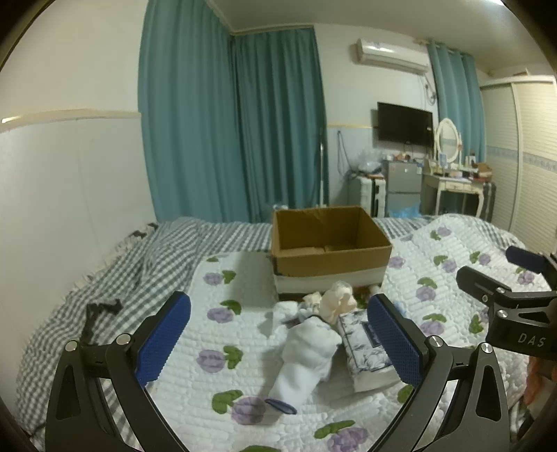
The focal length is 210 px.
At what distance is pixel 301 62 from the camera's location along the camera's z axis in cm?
171.0

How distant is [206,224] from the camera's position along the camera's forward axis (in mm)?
736

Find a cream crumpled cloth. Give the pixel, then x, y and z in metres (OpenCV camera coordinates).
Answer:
(337, 300), at (0.087, 0.096, 0.286)

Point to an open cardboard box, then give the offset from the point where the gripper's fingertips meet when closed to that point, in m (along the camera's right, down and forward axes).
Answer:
(330,240), offset (0.132, -0.019, 0.379)

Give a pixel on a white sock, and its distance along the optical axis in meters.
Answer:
(306,358), 0.218 meters

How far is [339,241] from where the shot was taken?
51.0cm

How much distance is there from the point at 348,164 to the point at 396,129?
2.179 ft

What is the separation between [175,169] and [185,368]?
1021 millimetres

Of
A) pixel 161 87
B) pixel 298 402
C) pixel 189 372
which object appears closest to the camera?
pixel 298 402

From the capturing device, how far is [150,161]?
0.733 meters

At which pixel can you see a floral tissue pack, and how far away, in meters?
(365, 347), 0.216 meters

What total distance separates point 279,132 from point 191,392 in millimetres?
2215

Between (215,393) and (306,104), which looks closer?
(215,393)

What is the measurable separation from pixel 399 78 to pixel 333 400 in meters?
2.651

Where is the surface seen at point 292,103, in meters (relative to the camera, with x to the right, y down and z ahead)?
(0.169, -1.337, 1.898)

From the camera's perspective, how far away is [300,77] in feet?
5.857

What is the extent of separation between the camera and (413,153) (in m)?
1.834

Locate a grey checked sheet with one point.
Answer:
[104,278]

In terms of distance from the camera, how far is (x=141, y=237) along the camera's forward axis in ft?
2.026

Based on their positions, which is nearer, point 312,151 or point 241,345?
point 241,345

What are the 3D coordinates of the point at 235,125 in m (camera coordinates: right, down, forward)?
(-0.407, -1.086, 1.926)

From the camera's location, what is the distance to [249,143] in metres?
2.062
